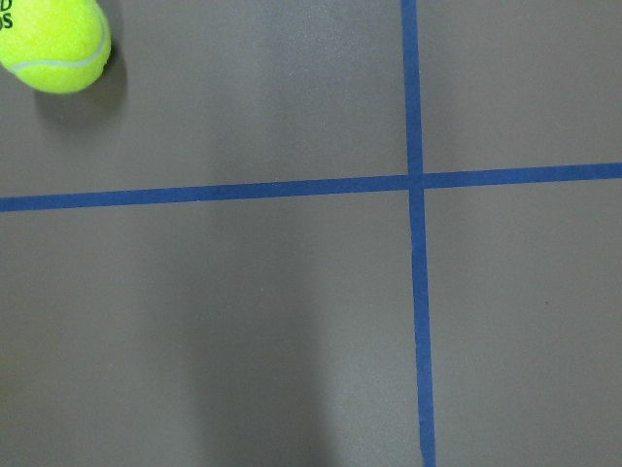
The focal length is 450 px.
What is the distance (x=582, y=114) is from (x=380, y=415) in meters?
0.242

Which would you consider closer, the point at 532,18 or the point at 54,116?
the point at 532,18

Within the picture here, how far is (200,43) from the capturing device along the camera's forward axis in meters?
0.308

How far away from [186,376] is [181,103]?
19.0 cm

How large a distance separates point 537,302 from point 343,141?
168 millimetres

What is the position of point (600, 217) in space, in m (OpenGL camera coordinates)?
(0.190, 0.009, -0.295)

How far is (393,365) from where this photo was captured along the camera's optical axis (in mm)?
305

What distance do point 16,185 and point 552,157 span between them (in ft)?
1.215

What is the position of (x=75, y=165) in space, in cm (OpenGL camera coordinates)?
(-16.6, 4.6, -31.5)

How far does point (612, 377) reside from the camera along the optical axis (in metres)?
0.297

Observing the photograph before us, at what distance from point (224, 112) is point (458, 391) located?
0.814 ft

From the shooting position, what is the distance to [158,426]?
12.44 inches

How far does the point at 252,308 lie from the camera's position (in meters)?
0.310

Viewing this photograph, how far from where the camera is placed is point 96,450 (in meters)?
0.319

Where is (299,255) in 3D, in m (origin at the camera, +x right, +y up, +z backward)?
(-0.008, -0.016, -0.308)

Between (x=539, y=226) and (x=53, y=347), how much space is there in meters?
0.347

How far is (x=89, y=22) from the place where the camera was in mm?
265

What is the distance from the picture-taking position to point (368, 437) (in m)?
0.308

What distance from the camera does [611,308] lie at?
0.296m
